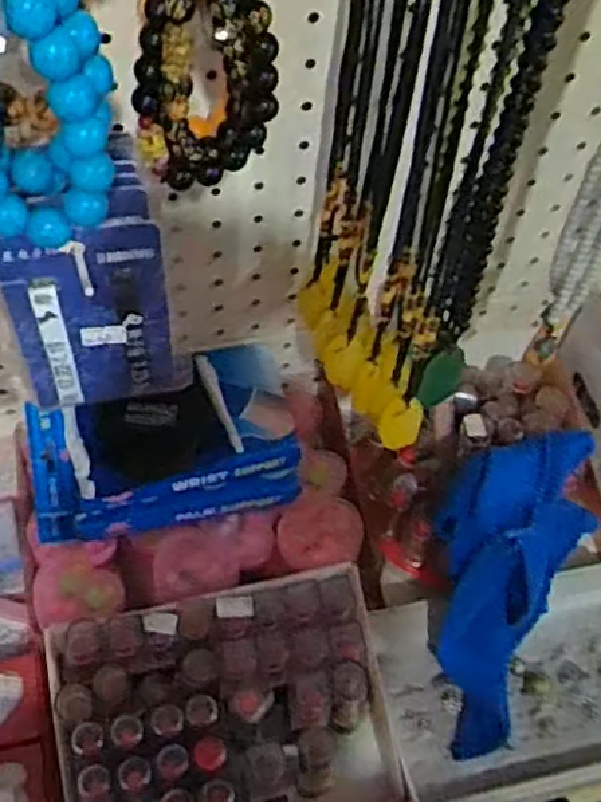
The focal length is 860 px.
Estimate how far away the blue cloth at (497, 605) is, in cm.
54.8
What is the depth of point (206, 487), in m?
0.52
